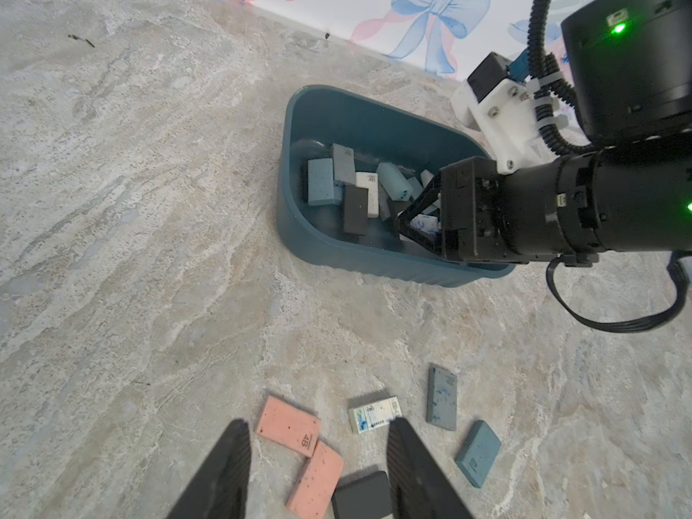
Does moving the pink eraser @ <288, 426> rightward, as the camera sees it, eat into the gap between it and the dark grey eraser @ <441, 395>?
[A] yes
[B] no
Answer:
[A]
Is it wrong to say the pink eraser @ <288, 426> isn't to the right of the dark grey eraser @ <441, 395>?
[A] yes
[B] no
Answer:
[B]
